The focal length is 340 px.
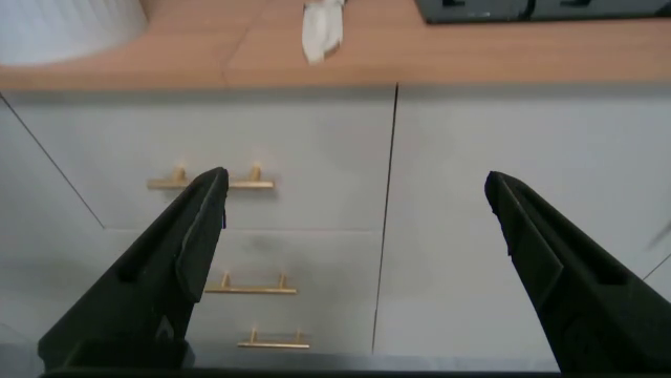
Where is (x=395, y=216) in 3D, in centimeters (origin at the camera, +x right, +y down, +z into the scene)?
(8.6, 3.8, 48.7)

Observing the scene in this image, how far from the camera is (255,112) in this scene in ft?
1.176

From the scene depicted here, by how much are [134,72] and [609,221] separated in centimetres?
62.5

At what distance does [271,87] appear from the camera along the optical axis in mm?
337

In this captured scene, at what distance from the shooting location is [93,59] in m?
0.339

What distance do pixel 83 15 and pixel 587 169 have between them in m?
0.576

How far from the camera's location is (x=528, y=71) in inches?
12.71

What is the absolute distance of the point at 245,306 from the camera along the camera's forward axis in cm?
67.3

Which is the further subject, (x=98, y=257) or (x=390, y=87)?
(x=98, y=257)

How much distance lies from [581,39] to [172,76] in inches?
16.55

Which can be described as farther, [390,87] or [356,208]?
[356,208]

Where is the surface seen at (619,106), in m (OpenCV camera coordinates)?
(0.292, -0.087, 0.350)

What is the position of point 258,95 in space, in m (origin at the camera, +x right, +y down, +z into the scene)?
(-0.077, -0.095, 0.343)

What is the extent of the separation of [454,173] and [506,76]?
5.40 inches

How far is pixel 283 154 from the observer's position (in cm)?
40.2

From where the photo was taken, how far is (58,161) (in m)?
0.403

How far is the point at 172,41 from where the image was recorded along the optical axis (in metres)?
0.377

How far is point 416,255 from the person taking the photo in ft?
1.832

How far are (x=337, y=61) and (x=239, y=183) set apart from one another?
0.183 metres

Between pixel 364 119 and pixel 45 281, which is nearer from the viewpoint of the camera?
pixel 364 119

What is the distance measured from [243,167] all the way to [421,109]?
217mm
